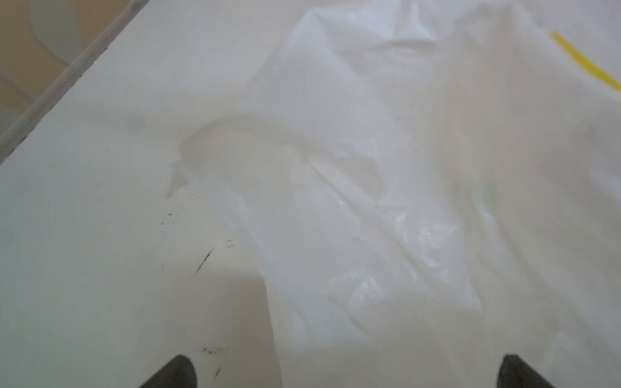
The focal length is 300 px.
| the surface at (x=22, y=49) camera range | 29.2 cm |
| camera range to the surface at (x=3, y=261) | 18.3 cm |
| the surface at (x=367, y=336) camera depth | 14.6 cm |
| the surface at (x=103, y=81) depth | 25.7 cm |
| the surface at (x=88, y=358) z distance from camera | 15.5 cm |
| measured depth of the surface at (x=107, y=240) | 18.6 cm |
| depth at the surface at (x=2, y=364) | 15.7 cm |
